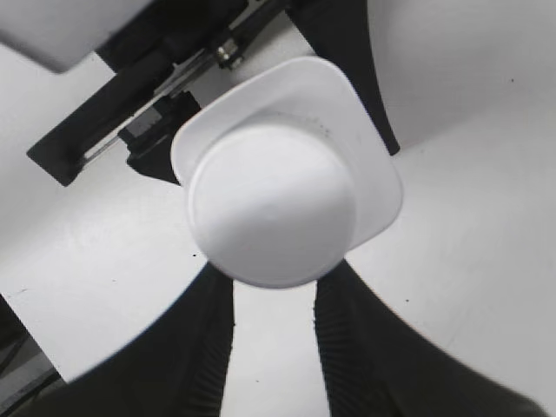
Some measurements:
Width of the plain white round plastic cap near (273,206) please. Report lengths in centimetres. 3.9 centimeters
What's the depth to the plain white round plastic cap near (273,206)? Report lengths in centimetres. 9.5 centimeters
